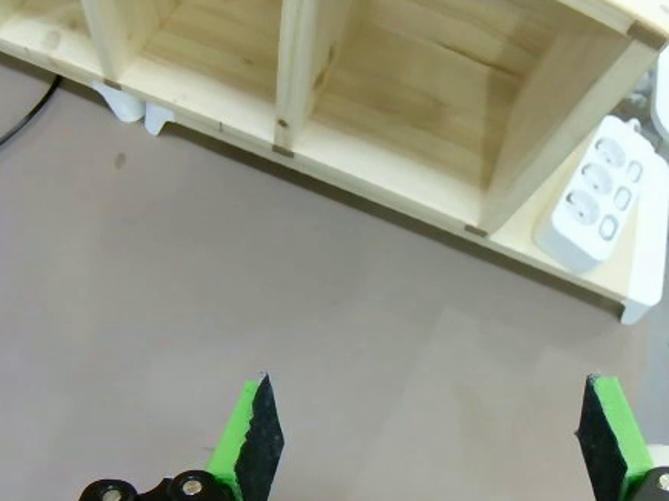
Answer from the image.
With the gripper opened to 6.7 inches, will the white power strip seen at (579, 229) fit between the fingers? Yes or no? yes
